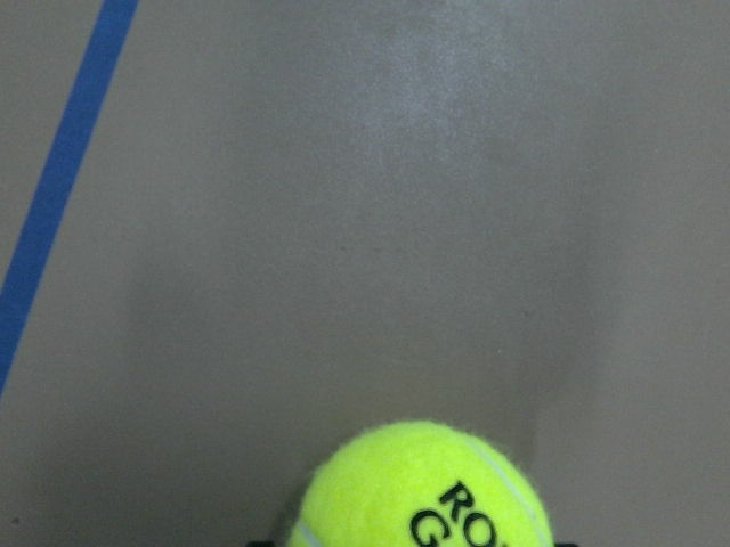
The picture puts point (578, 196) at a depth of eighteen centimetres.
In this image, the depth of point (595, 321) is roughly eighteen centimetres.
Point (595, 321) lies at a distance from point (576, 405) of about three centimetres.
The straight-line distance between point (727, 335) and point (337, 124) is sixteen centimetres.
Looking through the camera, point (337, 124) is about seventeen centimetres away.
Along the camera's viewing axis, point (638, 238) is eighteen centimetres out.
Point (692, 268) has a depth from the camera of eighteen centimetres.
